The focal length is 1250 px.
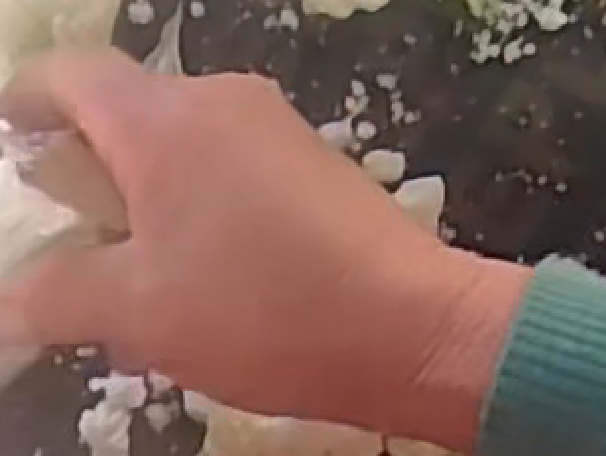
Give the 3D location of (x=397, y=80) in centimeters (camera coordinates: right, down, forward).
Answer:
(3.1, -4.9, 41.9)

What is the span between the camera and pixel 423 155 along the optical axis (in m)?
0.419

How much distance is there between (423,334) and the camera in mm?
270

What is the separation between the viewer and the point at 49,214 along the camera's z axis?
0.323m

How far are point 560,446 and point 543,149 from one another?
17.6cm

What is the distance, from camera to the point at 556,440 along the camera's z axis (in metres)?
0.265

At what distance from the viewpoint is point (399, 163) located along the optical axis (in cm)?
41.5

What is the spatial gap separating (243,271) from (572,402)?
0.242 feet

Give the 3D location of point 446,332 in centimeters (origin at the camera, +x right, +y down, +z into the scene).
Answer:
(3.0, 2.2, 26.9)

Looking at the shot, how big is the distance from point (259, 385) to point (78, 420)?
134 millimetres

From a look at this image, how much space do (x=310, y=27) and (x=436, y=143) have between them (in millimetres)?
57

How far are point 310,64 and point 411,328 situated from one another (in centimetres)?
16.7

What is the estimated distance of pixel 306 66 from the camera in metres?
0.419

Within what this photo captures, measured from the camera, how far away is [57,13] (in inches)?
14.47

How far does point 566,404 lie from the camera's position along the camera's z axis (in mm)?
264

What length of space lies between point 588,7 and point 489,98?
4.5cm

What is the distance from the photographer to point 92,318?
0.962 ft

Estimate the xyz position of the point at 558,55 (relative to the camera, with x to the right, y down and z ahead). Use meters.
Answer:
(0.085, -0.058, 0.426)
